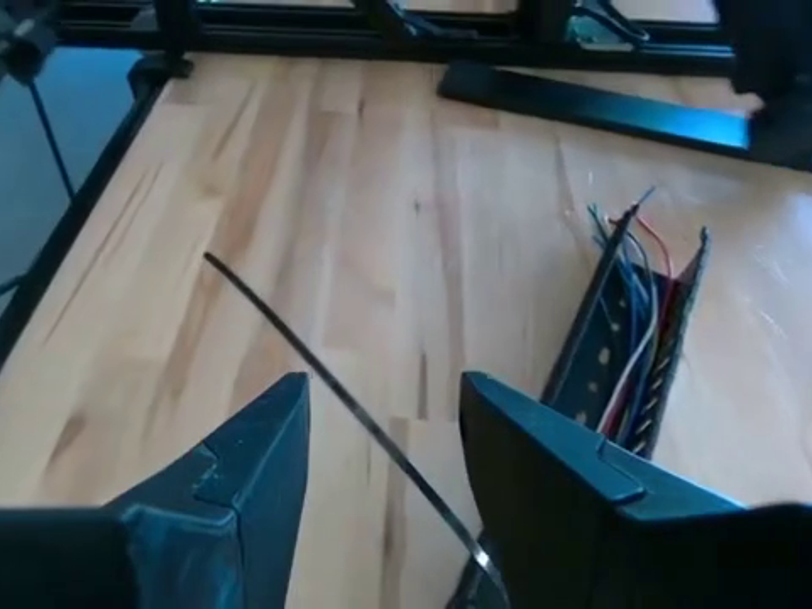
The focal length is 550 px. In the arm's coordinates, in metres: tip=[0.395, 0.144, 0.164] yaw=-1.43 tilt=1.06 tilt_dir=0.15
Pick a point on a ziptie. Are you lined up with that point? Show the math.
Ziptie: pixel (349, 401)
Going straight down, the gripper lands at: (366, 603)
Error right in the image ≈ -0.007 m
Error up in the image ≈ 0.103 m
Image right, in the arm's axes = (cos(yaw), sin(yaw)) = (cos(-1.43), sin(-1.43)) = (0.140, -0.990)
Image up, in the arm's axes = (-sin(yaw), cos(yaw)) = (0.990, 0.140)
Move = error right × image right + error up × image up = -0.007 × (0.140, -0.990) + 0.103 × (0.990, 0.140) = (0.101, 0.021) m
New position = tip + move = (0.395, 0.144) + (0.101, 0.021) = (0.496, 0.165) m
Length of the move = √(0.101² + 0.021²) = 0.103 m
Lined up (within 0.02 m)? 0.103 ≥ 0.02, so no
